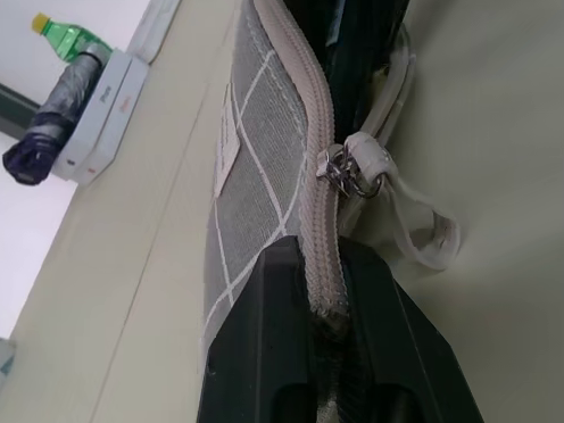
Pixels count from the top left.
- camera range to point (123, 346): 0.280 metres.
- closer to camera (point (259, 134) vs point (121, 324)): Point (259, 134).
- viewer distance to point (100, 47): 0.645 metres.
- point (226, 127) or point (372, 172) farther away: Point (226, 127).
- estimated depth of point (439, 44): 0.164 metres.
